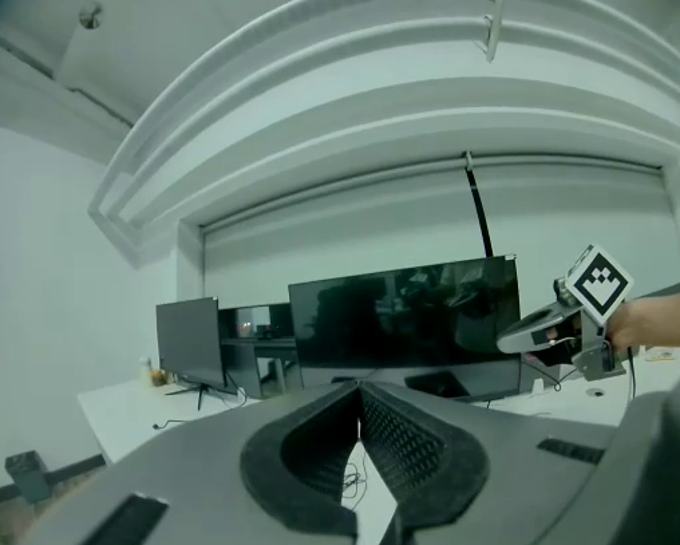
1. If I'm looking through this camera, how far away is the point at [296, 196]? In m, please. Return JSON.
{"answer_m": 1.10}
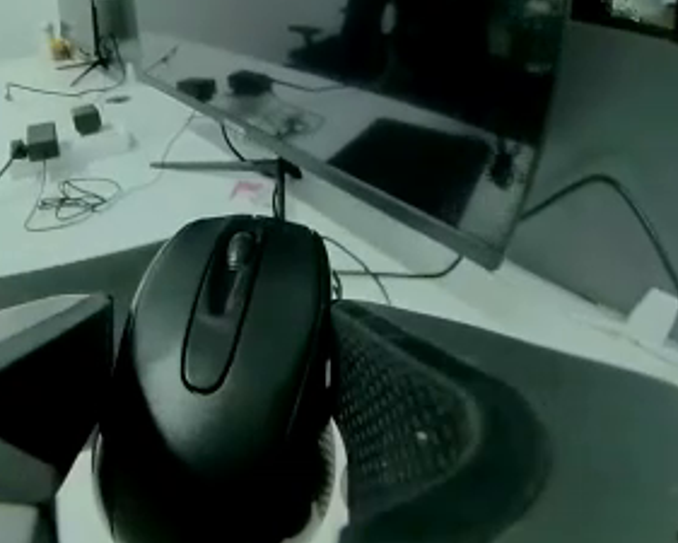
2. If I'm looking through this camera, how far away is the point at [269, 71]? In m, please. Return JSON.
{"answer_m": 0.31}
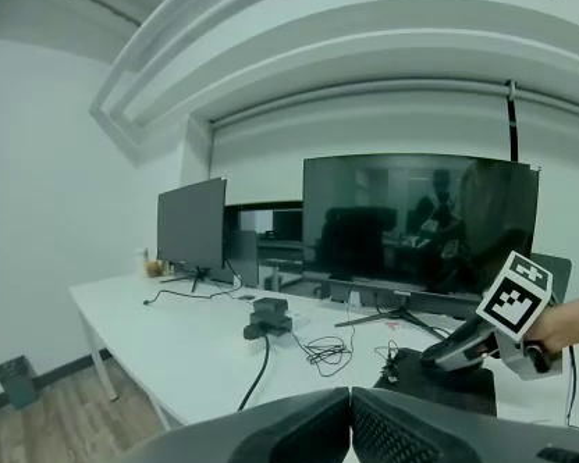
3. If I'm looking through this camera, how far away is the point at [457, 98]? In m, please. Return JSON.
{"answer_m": 0.73}
